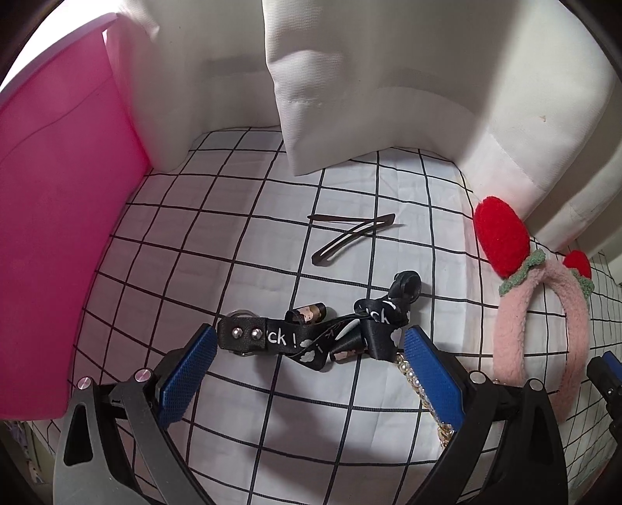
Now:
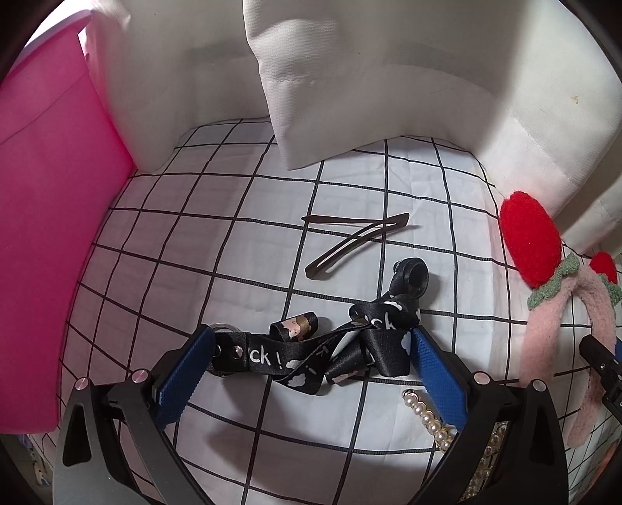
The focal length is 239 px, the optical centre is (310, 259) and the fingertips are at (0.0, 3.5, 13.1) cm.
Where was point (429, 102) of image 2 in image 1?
[417, 119]
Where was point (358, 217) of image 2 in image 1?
[353, 216]
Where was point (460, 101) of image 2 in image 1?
[445, 118]
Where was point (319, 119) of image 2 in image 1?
[323, 134]
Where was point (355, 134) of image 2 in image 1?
[353, 146]
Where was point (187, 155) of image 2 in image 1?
[202, 158]
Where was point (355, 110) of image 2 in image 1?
[353, 126]
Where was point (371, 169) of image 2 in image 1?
[364, 177]
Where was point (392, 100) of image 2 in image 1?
[385, 117]
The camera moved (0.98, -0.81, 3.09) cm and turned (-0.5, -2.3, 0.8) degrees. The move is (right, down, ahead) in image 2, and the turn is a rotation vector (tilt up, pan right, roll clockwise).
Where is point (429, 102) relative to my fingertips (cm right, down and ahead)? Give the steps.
Same point in image 1: (417, 119)
Lens distortion: too large to triangulate
Estimated depth ≈ 15.1 cm
Right of the camera ≈ 10.0 cm
Down from the camera ≈ -13.2 cm
Offset = (right, down, depth) - fingertips = (10.0, -13.2, 15.1) - (0.0, 3.5, 13.1) = (10.0, -16.7, 2.0) cm
Would the fingertips close on that exact spot? no
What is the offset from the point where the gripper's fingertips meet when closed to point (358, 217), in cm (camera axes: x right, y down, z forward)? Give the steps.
Same point in image 1: (353, 216)
Lens distortion: small
Without the rotation = (353, 216) rotated by (0.5, 2.3, -0.8) degrees = (362, 213)
Shift in x = 362 - 358 = 4 px, too small to triangulate
Estimated depth ≈ 14.4 cm
Right of the camera = (x - centre x) * depth / focal length = (358 - 310) * 14.4 / 239 = 2.9 cm
Down from the camera = (y - centre y) * depth / focal length = (217 - 259) * 14.4 / 239 = -2.5 cm
Offset = (right, down, depth) - fingertips = (2.9, -2.5, 14.4) - (0.0, 3.5, 13.1) = (2.9, -6.0, 1.3) cm
Would the fingertips close on that exact spot? no
